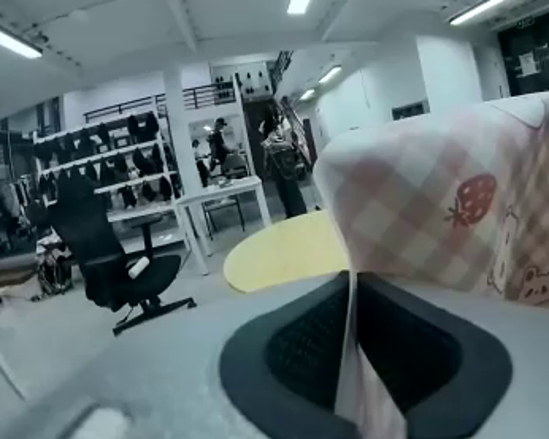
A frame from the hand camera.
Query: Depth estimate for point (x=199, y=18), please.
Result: Looking through the camera, point (x=199, y=18) is about 236cm away.
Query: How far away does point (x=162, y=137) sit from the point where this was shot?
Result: Measured from the camera, point (x=162, y=137) is 306cm away.
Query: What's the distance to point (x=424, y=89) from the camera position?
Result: From the look of it, point (x=424, y=89) is 264cm from the camera.
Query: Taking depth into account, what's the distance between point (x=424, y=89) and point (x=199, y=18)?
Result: Point (x=424, y=89) and point (x=199, y=18) sit about 327cm from each other.
